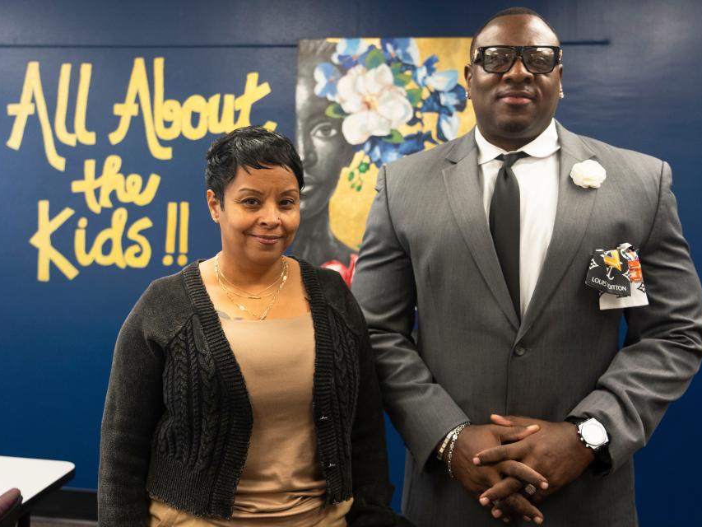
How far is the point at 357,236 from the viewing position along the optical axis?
295cm

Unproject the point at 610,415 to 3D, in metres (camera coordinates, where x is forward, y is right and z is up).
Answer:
(1.31, 0.52, -0.30)

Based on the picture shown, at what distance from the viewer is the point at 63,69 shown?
3.13m

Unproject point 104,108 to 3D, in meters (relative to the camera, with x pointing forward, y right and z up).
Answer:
(3.11, -1.15, 0.72)

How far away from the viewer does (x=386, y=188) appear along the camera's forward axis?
156cm

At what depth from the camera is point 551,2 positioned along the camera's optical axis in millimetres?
2785

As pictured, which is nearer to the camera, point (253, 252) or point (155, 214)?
point (253, 252)

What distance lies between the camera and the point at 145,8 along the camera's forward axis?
3078mm

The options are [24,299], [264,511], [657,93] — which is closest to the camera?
[264,511]

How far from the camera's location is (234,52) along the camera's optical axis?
3014 millimetres

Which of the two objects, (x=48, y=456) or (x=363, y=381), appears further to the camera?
(x=48, y=456)

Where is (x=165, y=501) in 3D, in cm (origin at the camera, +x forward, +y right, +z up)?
(128, -36, -46)

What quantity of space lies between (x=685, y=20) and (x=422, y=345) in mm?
2080

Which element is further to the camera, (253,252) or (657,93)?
(657,93)

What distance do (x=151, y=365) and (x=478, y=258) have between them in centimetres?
69

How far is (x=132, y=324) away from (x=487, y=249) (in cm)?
73

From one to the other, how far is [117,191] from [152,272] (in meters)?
0.41

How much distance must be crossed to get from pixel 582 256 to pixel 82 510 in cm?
292

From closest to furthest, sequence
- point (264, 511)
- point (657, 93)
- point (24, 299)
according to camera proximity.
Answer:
point (264, 511)
point (657, 93)
point (24, 299)

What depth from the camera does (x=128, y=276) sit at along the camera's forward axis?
10.4 ft

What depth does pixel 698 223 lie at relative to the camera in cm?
274

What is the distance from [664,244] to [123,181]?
248cm

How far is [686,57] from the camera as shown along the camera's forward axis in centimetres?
271
